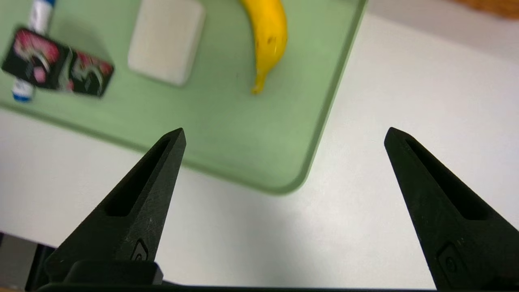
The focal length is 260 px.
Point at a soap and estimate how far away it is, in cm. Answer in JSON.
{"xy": [170, 18], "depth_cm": 26.0}
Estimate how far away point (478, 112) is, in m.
0.301
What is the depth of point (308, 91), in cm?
29.5
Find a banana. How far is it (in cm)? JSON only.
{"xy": [267, 41], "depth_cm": 26.0}
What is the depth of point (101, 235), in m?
0.067
